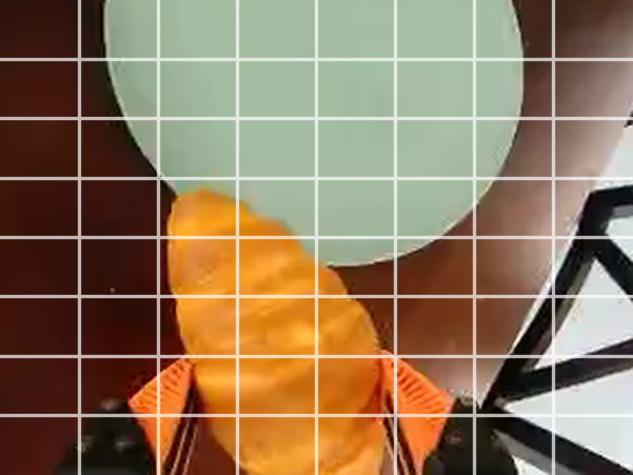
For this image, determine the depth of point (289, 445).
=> about 6.5 inches
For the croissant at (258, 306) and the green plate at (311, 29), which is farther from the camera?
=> the green plate
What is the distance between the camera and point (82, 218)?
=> about 11.0 inches
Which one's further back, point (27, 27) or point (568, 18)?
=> point (568, 18)
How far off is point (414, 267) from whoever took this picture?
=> about 13.2 inches
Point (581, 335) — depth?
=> about 49.7 inches
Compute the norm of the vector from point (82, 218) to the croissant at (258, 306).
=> about 6.3 inches
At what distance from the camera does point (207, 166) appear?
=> about 11.6 inches
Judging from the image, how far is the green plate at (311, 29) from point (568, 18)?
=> about 7.7 inches
